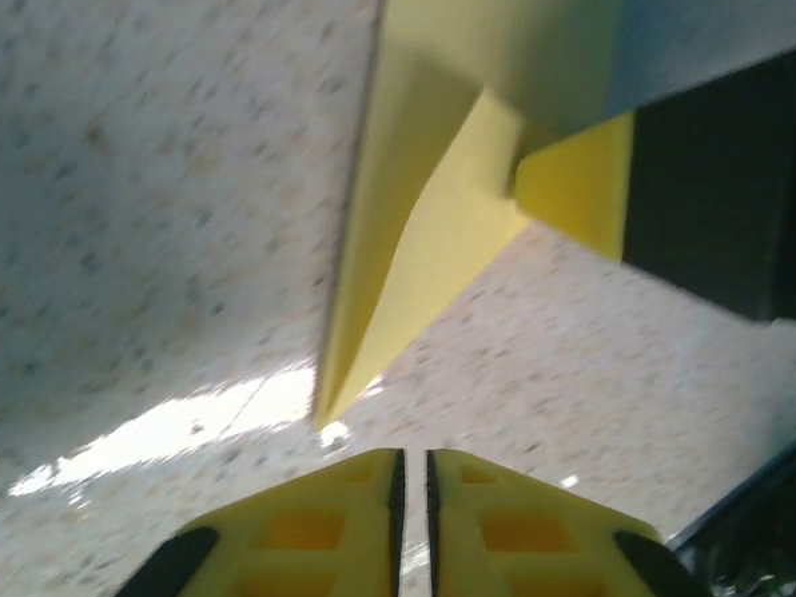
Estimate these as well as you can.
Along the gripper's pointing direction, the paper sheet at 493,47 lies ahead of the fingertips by 10.1 centimetres.
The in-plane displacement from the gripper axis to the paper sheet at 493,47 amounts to 2.2 centimetres to the right and 6.5 centimetres up.
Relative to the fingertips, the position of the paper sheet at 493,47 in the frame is higher.
